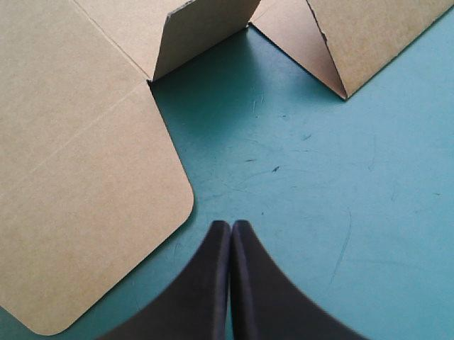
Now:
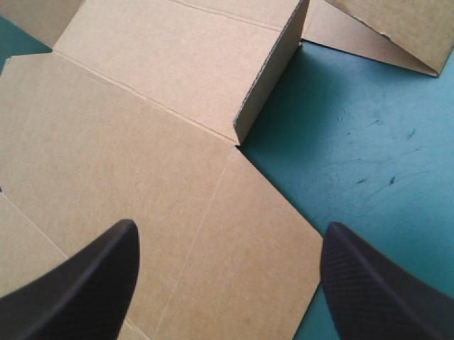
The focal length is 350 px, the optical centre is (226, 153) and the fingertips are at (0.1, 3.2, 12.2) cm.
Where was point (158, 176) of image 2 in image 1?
[43, 78]
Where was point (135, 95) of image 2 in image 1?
out of view
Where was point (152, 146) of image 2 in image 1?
[52, 46]
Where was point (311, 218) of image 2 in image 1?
[190, 175]
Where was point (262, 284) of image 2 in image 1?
[108, 222]
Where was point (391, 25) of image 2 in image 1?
[332, 32]
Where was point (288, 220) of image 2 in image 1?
[167, 168]
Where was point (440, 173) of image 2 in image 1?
[317, 176]
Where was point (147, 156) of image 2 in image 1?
[41, 54]
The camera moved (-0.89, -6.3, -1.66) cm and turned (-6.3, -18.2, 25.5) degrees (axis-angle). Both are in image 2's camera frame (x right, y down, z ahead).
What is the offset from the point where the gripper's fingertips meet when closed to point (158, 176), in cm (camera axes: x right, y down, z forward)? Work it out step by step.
Same point in image 1: (43, 78)
Lens distortion: small
Without the rotation = (43, 78) rotated by (6.3, 18.2, -25.5) degrees = (143, 104)
Parallax in y = 104 − 176 = -72 px
Pixels from centre = 104 − 153 = -49 px
Depth = (focal length × move down − pixels from centre × move ahead) ÷ parallax = (350 × (-6.3) − (-49) × (-1.66)) ÷ (-72) = (-2205 − 81.34) ÷ (-72) = -2286.34 ÷ (-72) = 31.8 cm
Right of the camera = (x − centre x) × depth ÷ focal length = (158 − 226) × 31.8 ÷ 350 = -6.2 cm
Down from the camera = (y − centre y) × depth ÷ focal length = (176 − 153) × 31.8 ÷ 350 = 2.1 cm
Offset = (right, down, depth) − fingertips = (-6.2, 2.1, 31.8) − (0.1, 3.2, 12.2) = (-6.3, -1.1, 19.6) cm
Between the fingers? no
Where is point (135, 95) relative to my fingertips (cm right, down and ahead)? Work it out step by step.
Same point in image 1: out of view, so can't triangulate
Depth by eye ≈ 34.5 cm
Right of the camera = (x − centre x) × depth ÷ focal length = (135 − 226) × 34.5 ÷ 350 = -9.0 cm
Down from the camera = (y − centre y) × depth ÷ focal length = (95 − 153) × 34.5 ÷ 350 = -5.7 cm
Offset = (right, down, depth) − fingertips = (-9.0, -5.7, 34.5) − (0.1, 3.2, 12.2) = (-9.1, -8.9, 22.3) cm
Between the fingers? no
